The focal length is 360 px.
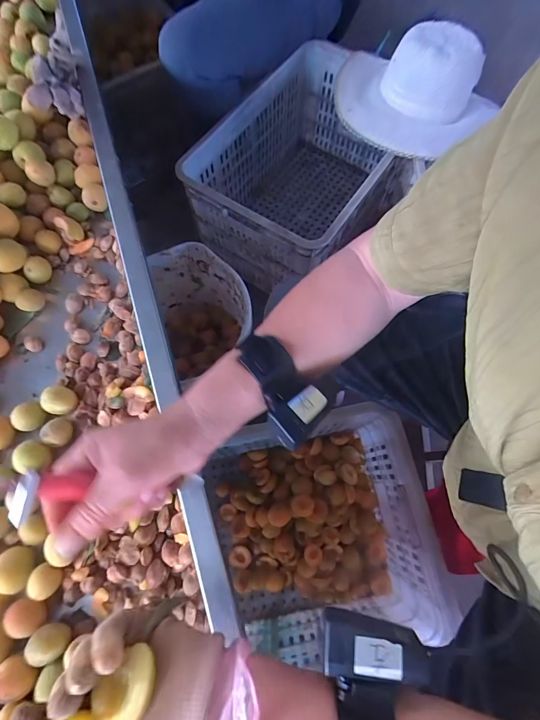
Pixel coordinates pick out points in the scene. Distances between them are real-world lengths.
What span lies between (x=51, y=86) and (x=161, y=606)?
0.688 m

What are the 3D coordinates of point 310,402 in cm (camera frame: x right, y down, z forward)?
(3.3, 3.5, 29.3)

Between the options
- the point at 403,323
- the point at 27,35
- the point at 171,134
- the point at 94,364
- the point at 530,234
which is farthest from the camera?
the point at 171,134

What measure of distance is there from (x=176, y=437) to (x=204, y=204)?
26.06 inches

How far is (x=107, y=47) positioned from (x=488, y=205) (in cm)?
111.5

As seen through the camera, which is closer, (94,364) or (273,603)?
(94,364)

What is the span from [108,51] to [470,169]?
3.572ft

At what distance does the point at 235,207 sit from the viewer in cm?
71.5

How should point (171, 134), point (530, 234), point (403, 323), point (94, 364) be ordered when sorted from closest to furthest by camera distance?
point (530, 234) → point (403, 323) → point (94, 364) → point (171, 134)

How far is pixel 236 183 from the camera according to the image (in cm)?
93.0

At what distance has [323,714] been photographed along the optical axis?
0.735ft

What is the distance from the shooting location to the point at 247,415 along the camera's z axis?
0.299m

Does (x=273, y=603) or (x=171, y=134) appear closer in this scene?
(x=273, y=603)

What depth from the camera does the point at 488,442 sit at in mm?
268

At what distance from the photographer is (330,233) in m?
0.692

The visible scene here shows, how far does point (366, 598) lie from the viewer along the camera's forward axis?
2.345 feet

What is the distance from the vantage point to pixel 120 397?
0.424 meters

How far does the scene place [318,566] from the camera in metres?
0.688

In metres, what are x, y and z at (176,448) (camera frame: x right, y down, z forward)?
(-0.068, 0.065, 0.259)

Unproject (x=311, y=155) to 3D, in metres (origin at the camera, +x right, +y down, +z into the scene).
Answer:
(0.133, -0.655, 1.139)

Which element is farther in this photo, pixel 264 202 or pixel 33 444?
pixel 264 202

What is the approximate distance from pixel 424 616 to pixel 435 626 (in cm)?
4.3

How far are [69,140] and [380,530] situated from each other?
2.805 feet
